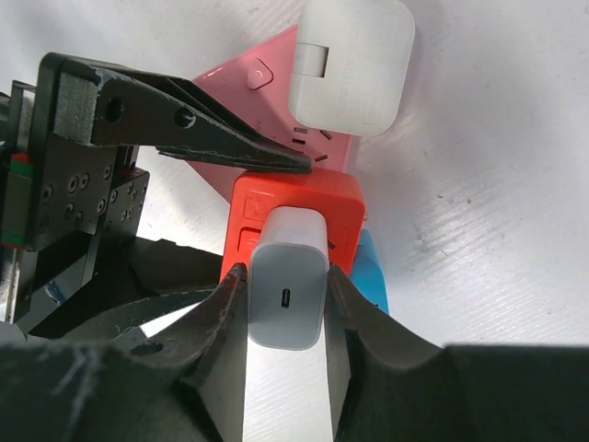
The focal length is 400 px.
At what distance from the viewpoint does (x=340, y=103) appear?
0.680 ft

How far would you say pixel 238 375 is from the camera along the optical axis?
0.10 meters

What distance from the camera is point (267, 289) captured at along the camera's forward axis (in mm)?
143

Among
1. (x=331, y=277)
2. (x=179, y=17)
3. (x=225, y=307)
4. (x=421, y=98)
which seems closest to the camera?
(x=225, y=307)

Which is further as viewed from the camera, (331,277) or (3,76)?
(3,76)

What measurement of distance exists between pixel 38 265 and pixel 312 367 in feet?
0.70

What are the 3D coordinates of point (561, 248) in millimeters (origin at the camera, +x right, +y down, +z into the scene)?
(158, 16, 233)

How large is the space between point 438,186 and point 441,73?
0.215 ft

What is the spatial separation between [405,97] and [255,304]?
159mm

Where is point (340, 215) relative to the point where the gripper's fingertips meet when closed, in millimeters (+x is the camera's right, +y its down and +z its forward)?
(23, -22, 34)

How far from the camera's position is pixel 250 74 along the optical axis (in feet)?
0.70

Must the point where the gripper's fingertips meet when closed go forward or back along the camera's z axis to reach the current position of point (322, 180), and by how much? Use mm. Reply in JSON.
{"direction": "forward", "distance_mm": 48}

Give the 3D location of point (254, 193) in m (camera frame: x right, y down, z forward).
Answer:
(-0.018, -0.012, 0.182)

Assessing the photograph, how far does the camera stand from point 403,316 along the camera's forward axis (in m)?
0.27

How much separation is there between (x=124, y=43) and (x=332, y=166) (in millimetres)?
176

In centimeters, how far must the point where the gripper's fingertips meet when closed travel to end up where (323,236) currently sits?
2.0

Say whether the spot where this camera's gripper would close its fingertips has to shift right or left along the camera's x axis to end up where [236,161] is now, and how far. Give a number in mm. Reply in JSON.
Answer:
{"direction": "left", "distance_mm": 25}

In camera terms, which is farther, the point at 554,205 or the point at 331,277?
the point at 554,205

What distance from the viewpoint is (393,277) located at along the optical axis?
0.27 metres

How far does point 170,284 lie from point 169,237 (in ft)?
0.41

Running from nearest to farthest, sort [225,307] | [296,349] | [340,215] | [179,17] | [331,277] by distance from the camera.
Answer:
[225,307] → [331,277] → [296,349] → [340,215] → [179,17]

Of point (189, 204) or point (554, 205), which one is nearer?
point (554, 205)

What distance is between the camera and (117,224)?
0.18m

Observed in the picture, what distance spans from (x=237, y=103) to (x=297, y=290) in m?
0.12

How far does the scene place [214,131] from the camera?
16.3cm

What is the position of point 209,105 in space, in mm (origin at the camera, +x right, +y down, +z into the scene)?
(-40, -54, 186)

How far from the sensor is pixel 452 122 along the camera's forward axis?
23.3 centimetres
